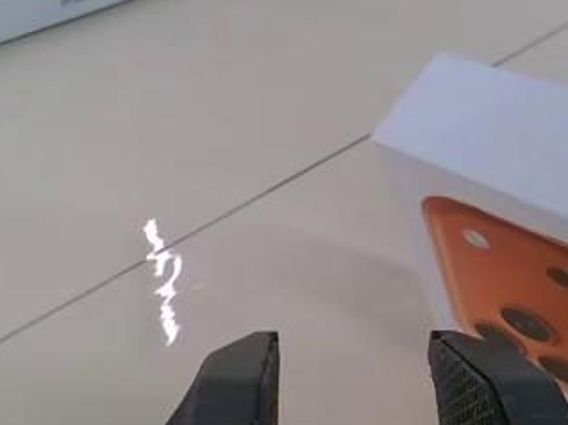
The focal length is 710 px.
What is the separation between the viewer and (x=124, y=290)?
0.248 meters

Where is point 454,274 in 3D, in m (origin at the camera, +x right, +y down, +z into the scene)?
(0.042, 0.015, 0.171)

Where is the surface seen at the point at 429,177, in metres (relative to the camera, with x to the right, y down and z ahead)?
(0.031, -0.007, 0.151)

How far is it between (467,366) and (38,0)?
17.69 inches

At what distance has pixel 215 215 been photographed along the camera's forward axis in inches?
11.17

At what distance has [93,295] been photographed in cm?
24.7

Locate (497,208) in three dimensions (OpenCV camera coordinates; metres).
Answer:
(0.042, -0.001, 0.140)

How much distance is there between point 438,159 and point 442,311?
0.193 ft

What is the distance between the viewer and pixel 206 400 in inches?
2.92

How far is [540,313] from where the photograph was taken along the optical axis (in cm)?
15.8

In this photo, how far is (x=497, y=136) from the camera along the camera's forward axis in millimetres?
143

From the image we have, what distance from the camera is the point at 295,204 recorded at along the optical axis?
0.941 ft

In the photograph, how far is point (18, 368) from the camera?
0.713 feet

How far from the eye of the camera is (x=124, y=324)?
0.764 ft
